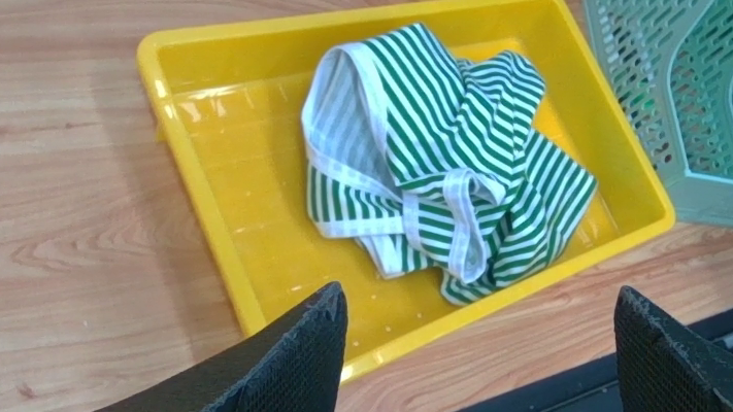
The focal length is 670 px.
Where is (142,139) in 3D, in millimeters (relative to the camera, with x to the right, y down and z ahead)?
(-148, -45, 485)

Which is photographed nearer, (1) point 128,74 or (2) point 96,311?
(2) point 96,311

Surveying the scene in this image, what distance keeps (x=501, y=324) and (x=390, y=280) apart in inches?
3.90

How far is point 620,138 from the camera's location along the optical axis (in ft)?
1.862

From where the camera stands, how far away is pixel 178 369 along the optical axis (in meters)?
0.437

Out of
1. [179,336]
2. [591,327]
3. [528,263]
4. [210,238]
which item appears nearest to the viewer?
[210,238]

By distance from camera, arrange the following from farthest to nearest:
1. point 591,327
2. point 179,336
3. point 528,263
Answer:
point 591,327 > point 528,263 > point 179,336

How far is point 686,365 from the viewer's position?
0.295 ft

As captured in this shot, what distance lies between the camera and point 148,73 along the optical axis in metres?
0.436

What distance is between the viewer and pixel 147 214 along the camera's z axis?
46.7cm

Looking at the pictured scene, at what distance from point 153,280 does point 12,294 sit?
0.074m

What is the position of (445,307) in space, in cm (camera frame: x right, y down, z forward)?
(6.2, 7.7, 50.7)

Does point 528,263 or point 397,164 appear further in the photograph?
point 528,263

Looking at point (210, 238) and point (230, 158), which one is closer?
point (210, 238)

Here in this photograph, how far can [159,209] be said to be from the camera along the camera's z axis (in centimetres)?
47.1

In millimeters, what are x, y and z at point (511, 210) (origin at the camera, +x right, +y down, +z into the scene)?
(111, 4, 499)

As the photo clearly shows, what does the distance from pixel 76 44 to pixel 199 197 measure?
0.164m

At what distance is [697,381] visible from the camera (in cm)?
8.4

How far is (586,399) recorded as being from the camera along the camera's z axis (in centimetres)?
52.2

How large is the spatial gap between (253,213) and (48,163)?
5.00 inches

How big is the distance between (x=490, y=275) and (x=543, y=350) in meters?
0.082

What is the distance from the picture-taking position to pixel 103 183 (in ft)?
1.524

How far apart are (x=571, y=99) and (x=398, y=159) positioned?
235 millimetres
